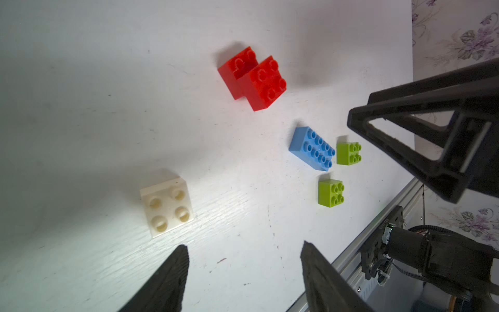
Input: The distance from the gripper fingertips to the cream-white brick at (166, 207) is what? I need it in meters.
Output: Approximately 0.067 meters
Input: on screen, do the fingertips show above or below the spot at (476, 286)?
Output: Above
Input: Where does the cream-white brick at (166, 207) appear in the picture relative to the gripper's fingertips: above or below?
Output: Above
